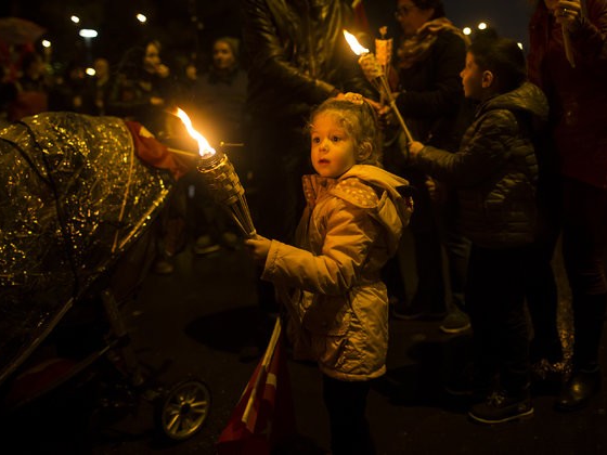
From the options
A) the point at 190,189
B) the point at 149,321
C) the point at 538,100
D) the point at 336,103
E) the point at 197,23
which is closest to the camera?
the point at 336,103

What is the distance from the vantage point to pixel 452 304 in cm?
450

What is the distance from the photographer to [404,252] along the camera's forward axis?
22.1 feet

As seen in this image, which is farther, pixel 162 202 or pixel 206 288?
pixel 206 288

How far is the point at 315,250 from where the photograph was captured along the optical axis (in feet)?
8.07

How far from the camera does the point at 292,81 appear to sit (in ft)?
12.1

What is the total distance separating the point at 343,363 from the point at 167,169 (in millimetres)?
1625

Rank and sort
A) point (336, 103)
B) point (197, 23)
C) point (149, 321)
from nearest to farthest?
point (336, 103) < point (149, 321) < point (197, 23)

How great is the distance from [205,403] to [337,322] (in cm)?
130

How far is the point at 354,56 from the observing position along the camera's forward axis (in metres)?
3.91

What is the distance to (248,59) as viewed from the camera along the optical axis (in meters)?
4.11

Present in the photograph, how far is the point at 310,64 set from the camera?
387 centimetres

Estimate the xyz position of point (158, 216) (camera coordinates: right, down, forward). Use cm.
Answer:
(-82, -6, 333)

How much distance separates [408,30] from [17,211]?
9.43ft

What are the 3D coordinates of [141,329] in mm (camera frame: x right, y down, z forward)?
(-1311, 830, 4779)

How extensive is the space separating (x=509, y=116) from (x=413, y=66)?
4.79 ft

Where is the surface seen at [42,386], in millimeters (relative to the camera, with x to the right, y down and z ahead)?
(-1293, 788, 2940)

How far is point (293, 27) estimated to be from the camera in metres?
3.81

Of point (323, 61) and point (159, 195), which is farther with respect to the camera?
point (323, 61)

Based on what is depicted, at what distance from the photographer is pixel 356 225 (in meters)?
2.31

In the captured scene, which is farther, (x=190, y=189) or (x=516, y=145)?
(x=190, y=189)

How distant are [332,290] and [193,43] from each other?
9541 mm

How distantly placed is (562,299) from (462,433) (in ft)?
7.43
